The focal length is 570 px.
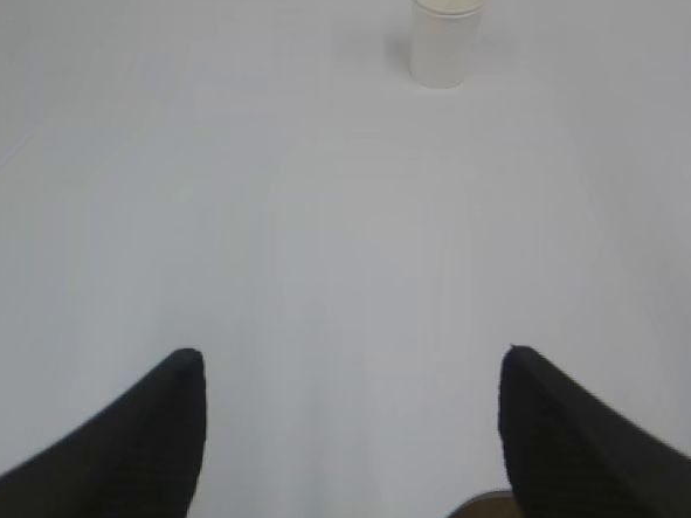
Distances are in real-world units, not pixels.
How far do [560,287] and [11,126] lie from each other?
18.69 inches

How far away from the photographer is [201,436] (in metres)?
0.109

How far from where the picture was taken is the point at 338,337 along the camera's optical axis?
386 mm

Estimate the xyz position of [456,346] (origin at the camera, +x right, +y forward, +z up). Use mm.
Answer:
(73, 383, -58)

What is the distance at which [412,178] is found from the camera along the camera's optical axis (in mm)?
474

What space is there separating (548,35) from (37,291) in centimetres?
53.2

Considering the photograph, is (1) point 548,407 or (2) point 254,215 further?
(2) point 254,215

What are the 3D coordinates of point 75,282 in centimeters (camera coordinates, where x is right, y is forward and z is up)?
(-19.1, 41.0, -1.6)

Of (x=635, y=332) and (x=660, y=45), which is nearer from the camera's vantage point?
(x=635, y=332)

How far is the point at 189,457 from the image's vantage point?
0.102 meters

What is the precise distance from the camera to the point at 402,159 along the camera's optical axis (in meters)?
0.486

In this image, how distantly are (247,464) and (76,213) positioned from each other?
0.794 ft

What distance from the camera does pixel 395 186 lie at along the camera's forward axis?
18.44 inches

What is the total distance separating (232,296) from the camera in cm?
40.4

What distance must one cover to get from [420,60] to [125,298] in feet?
1.079

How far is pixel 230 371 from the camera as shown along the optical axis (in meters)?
0.371

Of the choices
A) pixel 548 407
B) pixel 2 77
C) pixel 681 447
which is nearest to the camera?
pixel 548 407
